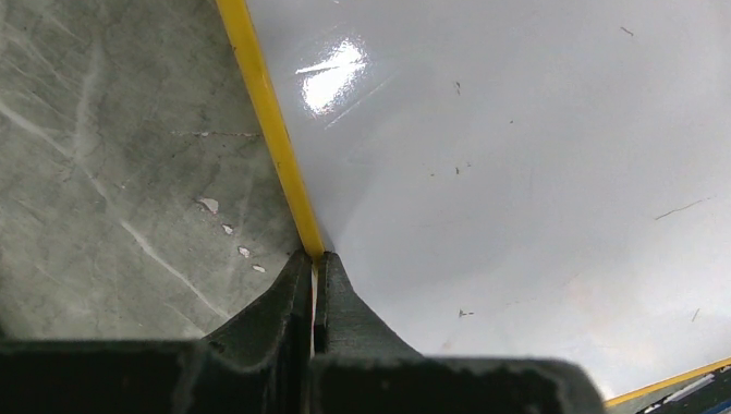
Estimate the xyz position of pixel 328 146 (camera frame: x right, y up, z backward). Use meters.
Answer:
(-0.010, 0.017, -0.128)

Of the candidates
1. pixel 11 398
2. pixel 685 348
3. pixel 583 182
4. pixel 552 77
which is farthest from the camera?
pixel 685 348

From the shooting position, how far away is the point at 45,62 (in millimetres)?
95

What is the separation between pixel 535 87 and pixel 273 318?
9.6 centimetres

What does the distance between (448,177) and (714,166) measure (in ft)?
0.344

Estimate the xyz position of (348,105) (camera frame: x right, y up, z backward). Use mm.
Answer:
(-5, 26, -122)

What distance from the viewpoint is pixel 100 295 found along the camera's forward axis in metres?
0.138

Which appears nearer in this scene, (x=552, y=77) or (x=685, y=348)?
(x=552, y=77)

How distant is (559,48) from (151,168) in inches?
4.41

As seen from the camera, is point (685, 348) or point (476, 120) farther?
point (685, 348)

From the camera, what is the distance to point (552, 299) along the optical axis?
202mm

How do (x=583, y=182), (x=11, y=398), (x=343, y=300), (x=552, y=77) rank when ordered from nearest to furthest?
(x=11, y=398) → (x=343, y=300) → (x=552, y=77) → (x=583, y=182)

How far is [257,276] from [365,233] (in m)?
0.037

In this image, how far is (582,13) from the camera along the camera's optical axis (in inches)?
4.86

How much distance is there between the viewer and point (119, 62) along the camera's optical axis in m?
0.100

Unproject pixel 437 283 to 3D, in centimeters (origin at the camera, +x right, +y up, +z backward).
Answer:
(2.6, -2.8, -17.6)

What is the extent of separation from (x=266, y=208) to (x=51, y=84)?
61 mm

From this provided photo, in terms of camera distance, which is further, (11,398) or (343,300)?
(343,300)

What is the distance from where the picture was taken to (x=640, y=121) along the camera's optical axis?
152 millimetres

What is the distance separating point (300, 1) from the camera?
0.103m

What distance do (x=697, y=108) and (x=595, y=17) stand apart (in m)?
0.058

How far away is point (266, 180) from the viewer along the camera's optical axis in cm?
12.9

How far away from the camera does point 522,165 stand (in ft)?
0.496
